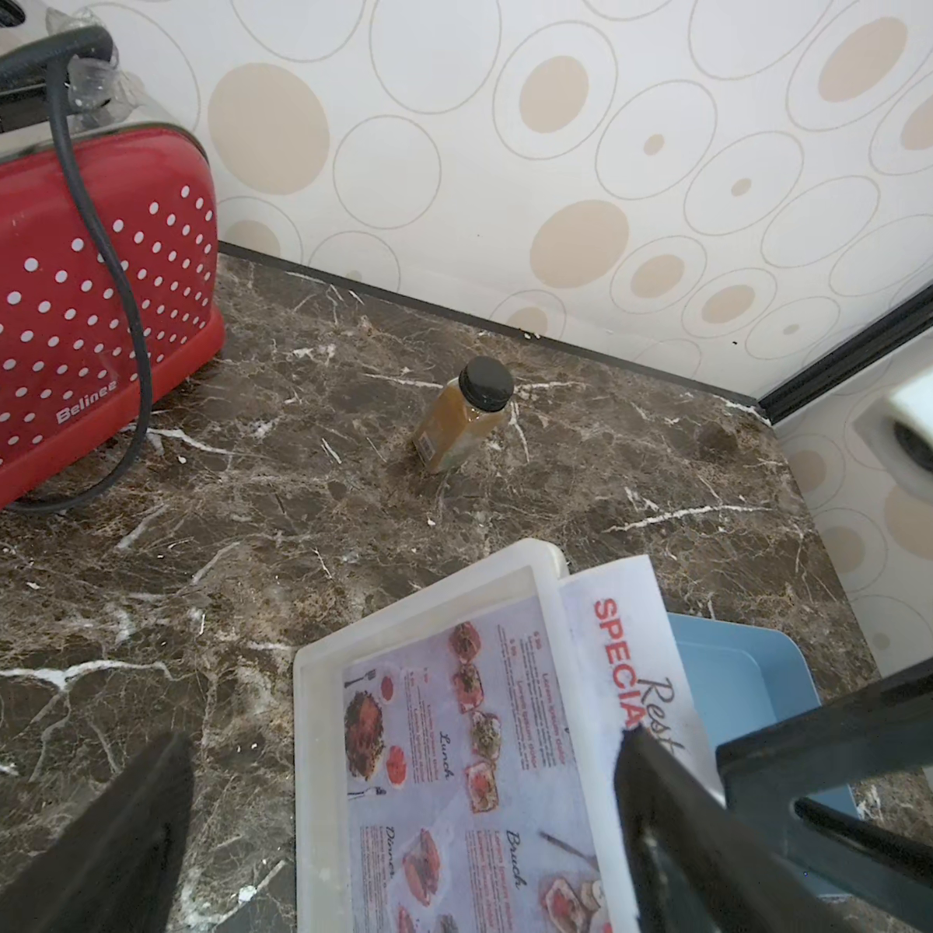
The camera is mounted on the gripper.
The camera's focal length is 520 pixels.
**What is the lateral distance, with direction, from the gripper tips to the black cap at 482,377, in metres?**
In the left-right direction, the black cap at 482,377 is displaced from the claw by 0.063 metres to the right.

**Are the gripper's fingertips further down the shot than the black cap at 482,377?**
Yes.

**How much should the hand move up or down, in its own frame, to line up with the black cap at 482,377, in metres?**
The up/down offset of the black cap at 482,377 from the tool axis, in the end effector's frame, is 0.038 metres down.

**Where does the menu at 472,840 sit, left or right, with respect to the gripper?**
Measured against the claw, the menu at 472,840 lies right.

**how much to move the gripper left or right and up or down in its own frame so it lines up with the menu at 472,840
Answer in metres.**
In the gripper's frame, pointing the fingers straight at the menu at 472,840 calls for a shift of 0.028 metres to the right and 0.128 metres down.

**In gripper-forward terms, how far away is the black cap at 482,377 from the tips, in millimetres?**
The axial distance from the jaws to the black cap at 482,377 is 326 millimetres.

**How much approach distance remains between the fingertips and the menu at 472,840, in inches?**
For the fingertips to be even with the menu at 472,840, the arm must advance 2.3 inches.

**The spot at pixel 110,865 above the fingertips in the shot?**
No.

